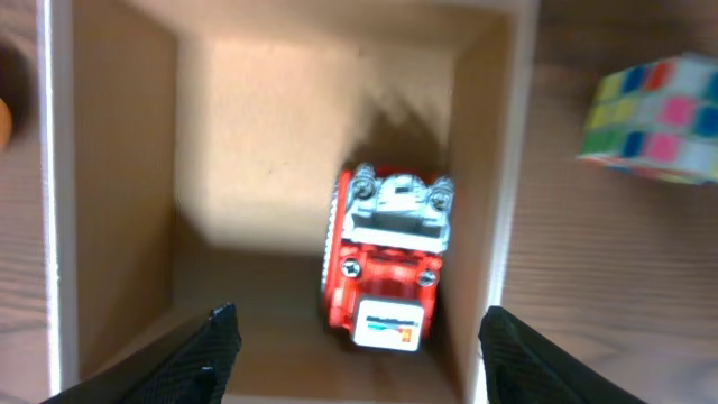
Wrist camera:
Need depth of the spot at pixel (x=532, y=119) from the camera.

approximately 244 mm

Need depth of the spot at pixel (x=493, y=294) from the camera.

approximately 160 mm

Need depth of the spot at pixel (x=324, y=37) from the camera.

approximately 215 mm

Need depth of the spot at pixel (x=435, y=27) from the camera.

approximately 180 mm

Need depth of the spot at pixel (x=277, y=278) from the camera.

approximately 251 mm

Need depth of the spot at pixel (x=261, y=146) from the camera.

approximately 240 mm

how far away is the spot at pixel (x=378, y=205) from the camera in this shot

approximately 189 mm

